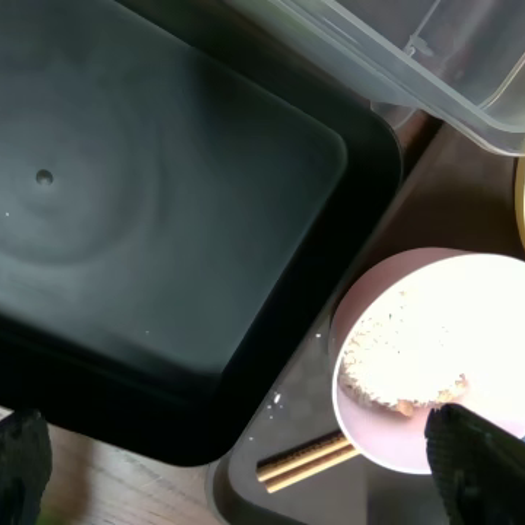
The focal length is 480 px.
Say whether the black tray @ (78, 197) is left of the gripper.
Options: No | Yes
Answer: Yes
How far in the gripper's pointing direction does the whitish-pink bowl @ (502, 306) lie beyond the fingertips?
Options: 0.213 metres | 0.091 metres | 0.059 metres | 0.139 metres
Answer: 0.139 metres
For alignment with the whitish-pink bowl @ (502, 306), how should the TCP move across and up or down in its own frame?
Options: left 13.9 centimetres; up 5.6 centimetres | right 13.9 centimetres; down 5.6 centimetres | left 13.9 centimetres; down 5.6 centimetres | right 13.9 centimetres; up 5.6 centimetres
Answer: right 13.9 centimetres; down 5.6 centimetres
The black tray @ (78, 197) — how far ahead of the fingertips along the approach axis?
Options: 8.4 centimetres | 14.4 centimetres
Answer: 14.4 centimetres
